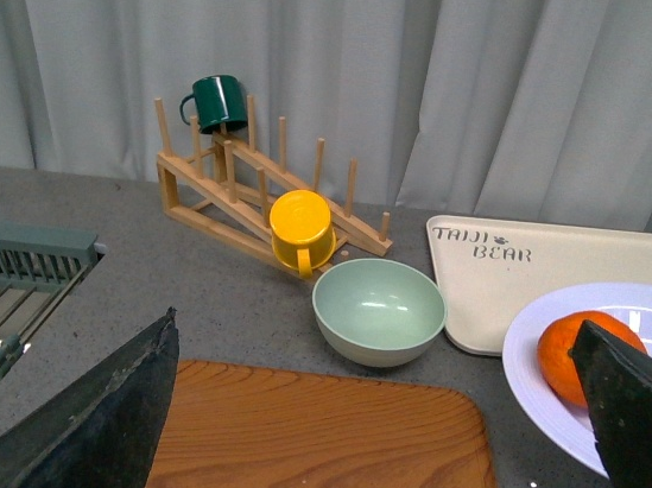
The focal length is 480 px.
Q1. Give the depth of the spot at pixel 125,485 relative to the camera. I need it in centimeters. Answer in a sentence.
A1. Its depth is about 7.9cm.

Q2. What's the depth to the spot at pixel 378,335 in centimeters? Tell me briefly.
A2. Estimated at 51.0cm.

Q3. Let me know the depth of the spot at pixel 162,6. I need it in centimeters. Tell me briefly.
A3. Somewhere near 65.1cm.

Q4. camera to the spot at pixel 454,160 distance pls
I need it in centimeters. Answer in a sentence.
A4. The spot at pixel 454,160 sits about 71.4cm away.

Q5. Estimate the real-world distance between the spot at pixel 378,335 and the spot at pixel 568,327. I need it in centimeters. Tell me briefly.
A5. Straight line: 18.9cm.

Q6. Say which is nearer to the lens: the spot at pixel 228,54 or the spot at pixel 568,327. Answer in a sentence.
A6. Pretty sure it's the spot at pixel 568,327.

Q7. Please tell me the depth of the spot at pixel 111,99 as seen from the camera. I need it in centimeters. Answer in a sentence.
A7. That's 74.0cm.

